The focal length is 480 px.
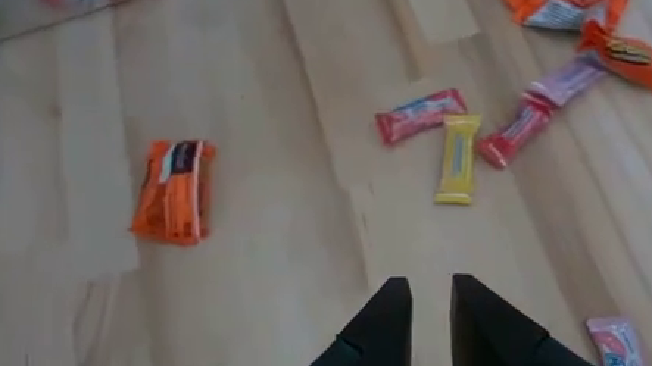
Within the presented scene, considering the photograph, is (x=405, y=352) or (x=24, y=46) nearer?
(x=405, y=352)

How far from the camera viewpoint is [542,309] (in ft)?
0.884

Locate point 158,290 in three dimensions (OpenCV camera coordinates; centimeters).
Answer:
(-10.6, 6.9, 31.1)

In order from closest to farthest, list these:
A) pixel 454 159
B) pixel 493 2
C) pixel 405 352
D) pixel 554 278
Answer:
pixel 405 352, pixel 554 278, pixel 454 159, pixel 493 2

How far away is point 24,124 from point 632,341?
43.8cm

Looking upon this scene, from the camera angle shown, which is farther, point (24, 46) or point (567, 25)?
point (24, 46)

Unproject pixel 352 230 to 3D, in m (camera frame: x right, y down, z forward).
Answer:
(0.018, 0.031, 0.308)

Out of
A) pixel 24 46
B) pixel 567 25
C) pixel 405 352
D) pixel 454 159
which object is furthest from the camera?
pixel 24 46

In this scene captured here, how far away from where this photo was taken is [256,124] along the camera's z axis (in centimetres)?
35.1

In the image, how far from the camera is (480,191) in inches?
12.01

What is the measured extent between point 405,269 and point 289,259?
2.91 inches

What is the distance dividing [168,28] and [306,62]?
0.119 m

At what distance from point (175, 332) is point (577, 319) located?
24.2 cm

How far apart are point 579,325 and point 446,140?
5.54 inches

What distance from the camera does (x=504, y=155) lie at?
0.306m

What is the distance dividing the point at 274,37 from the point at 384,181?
0.488 feet

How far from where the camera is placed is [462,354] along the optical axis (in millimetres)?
84

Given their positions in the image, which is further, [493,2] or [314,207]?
[493,2]

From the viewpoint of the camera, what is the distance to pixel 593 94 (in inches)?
12.65

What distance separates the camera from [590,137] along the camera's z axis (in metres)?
0.309

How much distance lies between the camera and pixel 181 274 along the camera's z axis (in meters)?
0.313

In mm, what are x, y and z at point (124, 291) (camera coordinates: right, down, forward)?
(-128, 70, 314)

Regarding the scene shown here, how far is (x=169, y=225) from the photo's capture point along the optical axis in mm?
313
